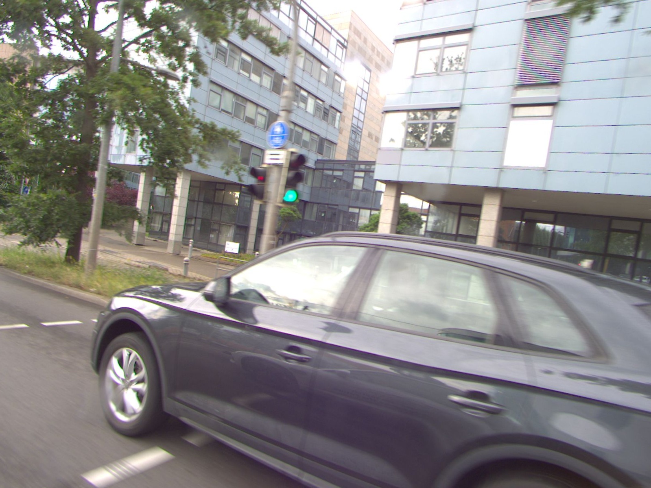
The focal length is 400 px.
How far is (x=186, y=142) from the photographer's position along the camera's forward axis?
33.7 ft

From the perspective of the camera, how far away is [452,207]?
26061mm

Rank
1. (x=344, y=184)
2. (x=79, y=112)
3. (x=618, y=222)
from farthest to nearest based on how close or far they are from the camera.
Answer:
(x=344, y=184)
(x=618, y=222)
(x=79, y=112)

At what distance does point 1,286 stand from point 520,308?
33.6 feet

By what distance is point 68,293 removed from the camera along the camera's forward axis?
8.39m

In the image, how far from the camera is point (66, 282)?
895 centimetres

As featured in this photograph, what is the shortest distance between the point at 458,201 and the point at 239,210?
63.4ft

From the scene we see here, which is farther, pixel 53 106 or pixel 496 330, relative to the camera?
pixel 53 106

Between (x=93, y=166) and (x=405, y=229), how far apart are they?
19052 mm

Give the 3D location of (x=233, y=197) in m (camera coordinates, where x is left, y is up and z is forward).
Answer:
(9.29, 4.52, 41.16)

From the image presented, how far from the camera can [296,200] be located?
6.35 m

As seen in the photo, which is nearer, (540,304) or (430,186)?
(540,304)

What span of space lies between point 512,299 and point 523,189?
54.4 feet

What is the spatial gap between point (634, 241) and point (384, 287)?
22310mm

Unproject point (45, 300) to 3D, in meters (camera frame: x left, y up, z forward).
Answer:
(5.17, -1.02, 7.58)

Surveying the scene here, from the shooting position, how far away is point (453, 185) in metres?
18.1

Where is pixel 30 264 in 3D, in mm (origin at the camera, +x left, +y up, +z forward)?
(7750, -514, 10845)

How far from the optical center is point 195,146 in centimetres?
1038

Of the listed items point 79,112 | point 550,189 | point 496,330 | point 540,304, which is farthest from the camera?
point 550,189

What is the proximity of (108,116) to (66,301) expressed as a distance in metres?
4.00

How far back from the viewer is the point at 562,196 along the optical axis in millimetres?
16427

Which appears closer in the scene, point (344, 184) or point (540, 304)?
point (540, 304)

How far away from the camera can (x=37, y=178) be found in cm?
1144
